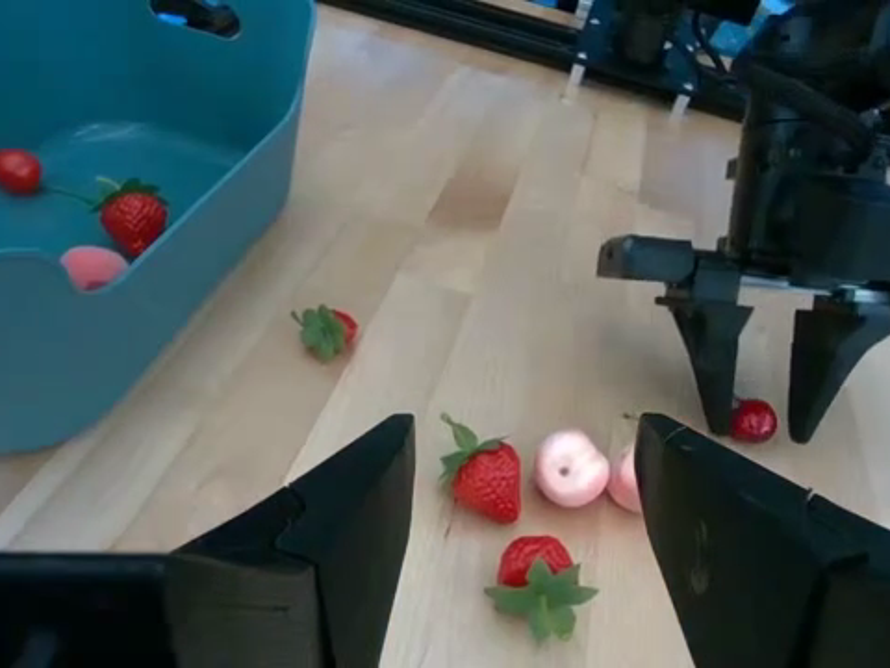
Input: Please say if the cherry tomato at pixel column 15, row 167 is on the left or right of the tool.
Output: With respect to the fingers, the cherry tomato at pixel column 15, row 167 is located on the left.
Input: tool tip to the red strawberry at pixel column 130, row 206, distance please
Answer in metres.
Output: The red strawberry at pixel column 130, row 206 sits 0.294 metres from the gripper's fingertips.
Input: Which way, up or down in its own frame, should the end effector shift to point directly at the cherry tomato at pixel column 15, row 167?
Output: To aim directly at the cherry tomato at pixel column 15, row 167, the end effector must shift, in its own frame, up.
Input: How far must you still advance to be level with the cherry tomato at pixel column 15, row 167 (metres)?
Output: Ignoring sideways offset, the cherry tomato at pixel column 15, row 167 is ahead of the fingertips along the approach axis by 0.252 metres.
